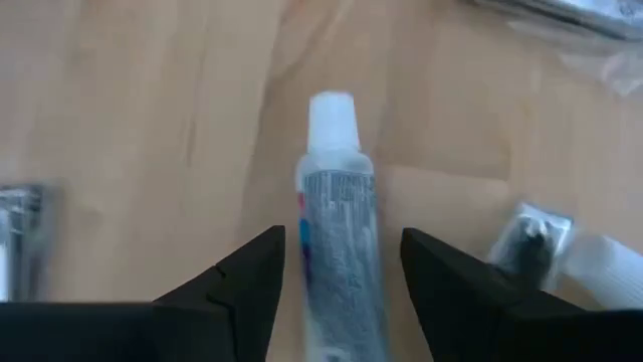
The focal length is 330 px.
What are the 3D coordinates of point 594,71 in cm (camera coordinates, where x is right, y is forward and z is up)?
(9.6, 11.3, 3.9)

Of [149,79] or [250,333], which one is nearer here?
[250,333]

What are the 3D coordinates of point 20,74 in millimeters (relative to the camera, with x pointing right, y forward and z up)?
(-127, 138, 46)

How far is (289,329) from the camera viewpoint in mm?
110

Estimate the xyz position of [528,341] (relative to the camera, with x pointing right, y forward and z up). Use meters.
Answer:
(0.033, 0.051, -0.025)

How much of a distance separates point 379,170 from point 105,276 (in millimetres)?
107

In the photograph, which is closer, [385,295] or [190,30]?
[385,295]

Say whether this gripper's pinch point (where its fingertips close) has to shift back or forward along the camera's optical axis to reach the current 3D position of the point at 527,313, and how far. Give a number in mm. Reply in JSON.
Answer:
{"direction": "back", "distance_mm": 53}

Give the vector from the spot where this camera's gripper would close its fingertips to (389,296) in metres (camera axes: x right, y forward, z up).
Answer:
(0.013, -0.001, -0.019)

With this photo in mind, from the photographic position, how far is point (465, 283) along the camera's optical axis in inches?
2.70

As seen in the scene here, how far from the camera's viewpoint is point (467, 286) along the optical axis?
2.67 inches

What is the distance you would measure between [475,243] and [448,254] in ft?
0.105

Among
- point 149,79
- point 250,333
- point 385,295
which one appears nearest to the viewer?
point 250,333

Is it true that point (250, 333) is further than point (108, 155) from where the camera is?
No

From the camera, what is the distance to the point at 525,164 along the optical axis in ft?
0.363

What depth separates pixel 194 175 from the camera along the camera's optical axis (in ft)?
0.401

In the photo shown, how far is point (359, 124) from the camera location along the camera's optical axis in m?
0.119

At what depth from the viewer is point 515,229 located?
4.15 inches

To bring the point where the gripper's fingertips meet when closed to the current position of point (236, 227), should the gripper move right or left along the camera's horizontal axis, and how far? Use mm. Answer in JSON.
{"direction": "left", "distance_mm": 40}

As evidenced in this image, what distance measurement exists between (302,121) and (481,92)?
65mm

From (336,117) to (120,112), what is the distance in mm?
88

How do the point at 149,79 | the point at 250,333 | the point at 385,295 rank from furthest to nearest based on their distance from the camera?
the point at 149,79, the point at 385,295, the point at 250,333

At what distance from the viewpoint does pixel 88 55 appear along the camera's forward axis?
0.445ft

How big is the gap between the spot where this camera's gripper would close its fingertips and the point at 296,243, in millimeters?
19

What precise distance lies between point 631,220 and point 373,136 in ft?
0.287

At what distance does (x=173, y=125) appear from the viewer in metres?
0.127

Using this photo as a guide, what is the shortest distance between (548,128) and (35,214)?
0.627 ft
